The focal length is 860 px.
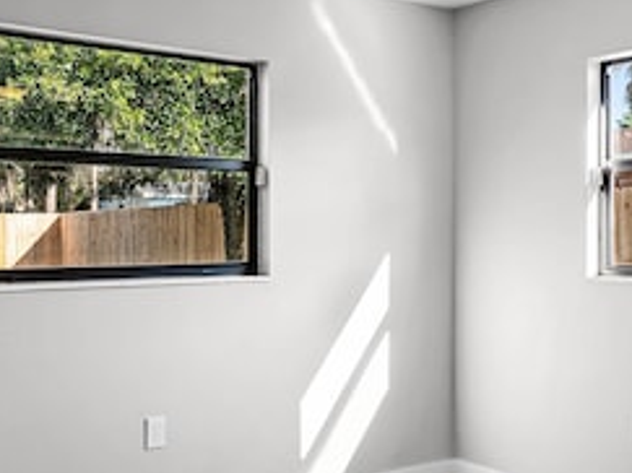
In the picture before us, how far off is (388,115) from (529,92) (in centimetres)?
67

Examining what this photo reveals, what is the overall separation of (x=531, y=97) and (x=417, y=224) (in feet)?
2.74

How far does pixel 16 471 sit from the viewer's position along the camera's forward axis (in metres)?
3.16

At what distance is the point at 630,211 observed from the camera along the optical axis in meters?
3.76

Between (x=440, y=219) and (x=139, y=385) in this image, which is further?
(x=440, y=219)

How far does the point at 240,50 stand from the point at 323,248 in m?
0.97

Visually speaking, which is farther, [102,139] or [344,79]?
[344,79]

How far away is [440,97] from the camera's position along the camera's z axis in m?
4.44

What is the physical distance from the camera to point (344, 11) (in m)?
4.06

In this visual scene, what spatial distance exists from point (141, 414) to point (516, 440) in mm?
1826

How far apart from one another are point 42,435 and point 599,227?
2.50 meters

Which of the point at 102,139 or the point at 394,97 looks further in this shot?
the point at 394,97

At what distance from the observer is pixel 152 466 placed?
11.4 feet

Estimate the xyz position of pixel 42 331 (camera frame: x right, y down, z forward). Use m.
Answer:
(-1.03, 0.36, 3.23)

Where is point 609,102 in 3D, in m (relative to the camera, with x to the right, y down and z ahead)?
(1.30, -0.59, 3.84)

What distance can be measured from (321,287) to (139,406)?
1011 millimetres

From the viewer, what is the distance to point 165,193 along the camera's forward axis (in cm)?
361

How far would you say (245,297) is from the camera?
375cm

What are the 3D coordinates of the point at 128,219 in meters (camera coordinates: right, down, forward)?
(-0.76, -0.07, 3.51)

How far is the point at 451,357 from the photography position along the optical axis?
450cm

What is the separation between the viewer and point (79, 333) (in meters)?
3.31
